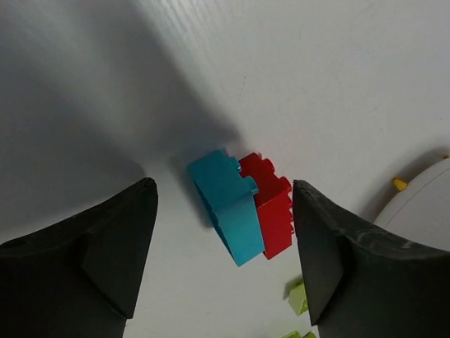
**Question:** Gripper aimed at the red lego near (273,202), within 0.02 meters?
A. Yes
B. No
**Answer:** B. No

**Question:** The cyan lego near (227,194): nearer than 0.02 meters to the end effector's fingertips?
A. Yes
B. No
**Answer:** A. Yes

